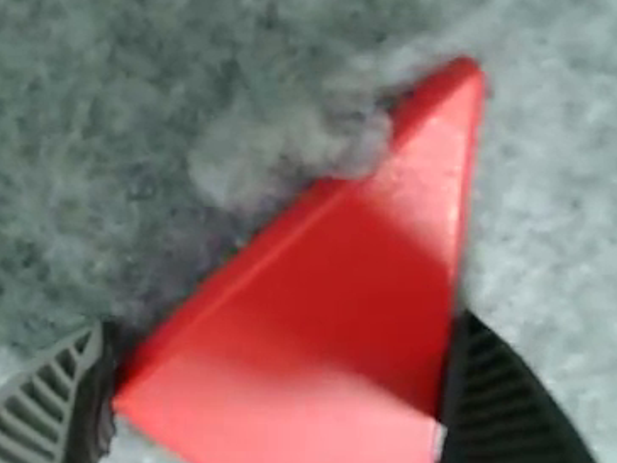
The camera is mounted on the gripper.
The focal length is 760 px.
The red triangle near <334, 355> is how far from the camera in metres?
0.116m
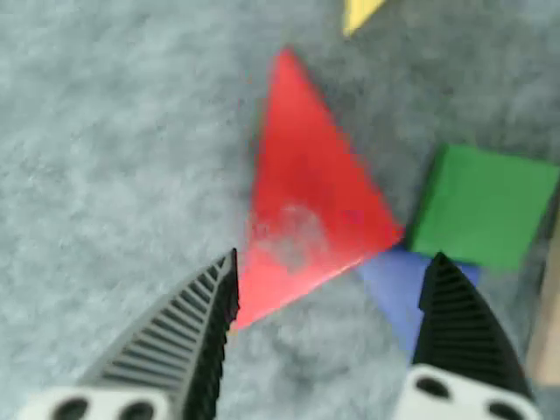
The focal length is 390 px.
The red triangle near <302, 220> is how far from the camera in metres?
0.138m
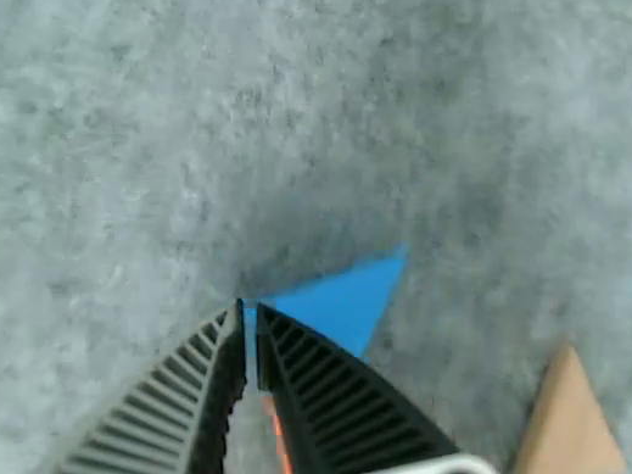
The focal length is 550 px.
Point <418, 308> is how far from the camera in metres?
0.142m
